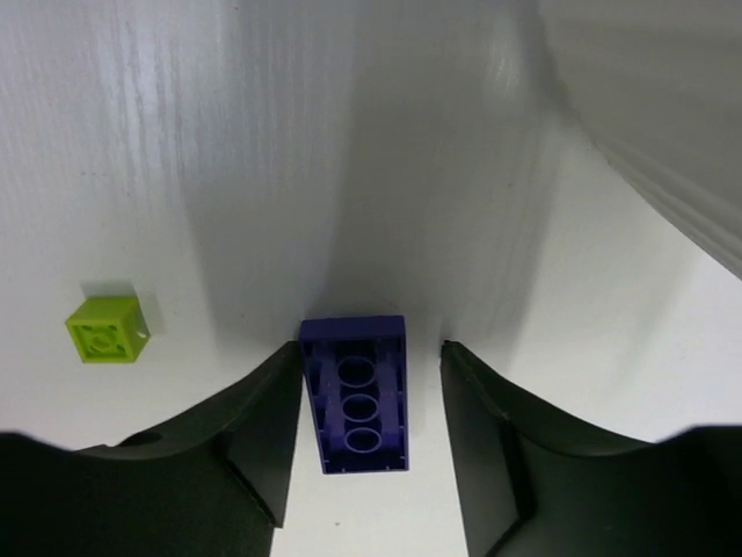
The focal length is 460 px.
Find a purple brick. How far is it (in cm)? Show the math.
Pixel: (354, 354)
Edges: (309, 397), (404, 392)
Span in the image = sqrt((404 - 309)^2 + (397 - 392)^2) = 95 px
Actual span: about 3.1 cm
Distance from the camera = focal length * actual span / span in the image = 460 * 3.1 / 95 = 15.0 cm
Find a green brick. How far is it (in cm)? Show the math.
Pixel: (107, 327)
Edges: (106, 297), (108, 362)
Span in the image = sqrt((108 - 106)^2 + (362 - 297)^2) = 65 px
Actual span: about 2.0 cm
Distance from the camera = focal length * actual span / span in the image = 460 * 2.0 / 65 = 14.2 cm
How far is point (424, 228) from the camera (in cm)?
12.8
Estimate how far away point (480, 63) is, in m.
0.106
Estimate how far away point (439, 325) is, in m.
0.147
